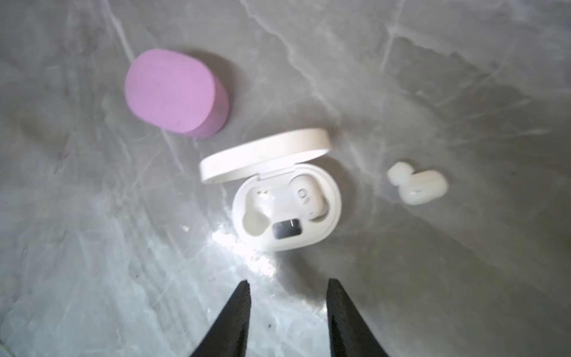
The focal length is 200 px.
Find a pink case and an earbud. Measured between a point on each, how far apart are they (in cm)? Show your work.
Pink case: pixel (175, 93), depth ≈ 11.0 cm
Earbud: pixel (304, 187), depth ≈ 10.3 cm
Difference across the image ≈ 8.5 cm
Depth difference = 11.0 - 10.3 = 0.7 cm
Total distance = sqrt(difference across the image^2 + depth difference^2) = sqrt(8.5^2 + 0.7^2) = 8.5 cm
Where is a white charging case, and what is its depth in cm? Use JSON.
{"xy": [268, 159], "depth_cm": 7.4}
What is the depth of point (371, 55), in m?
0.117
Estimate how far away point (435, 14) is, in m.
0.111
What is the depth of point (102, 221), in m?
0.150
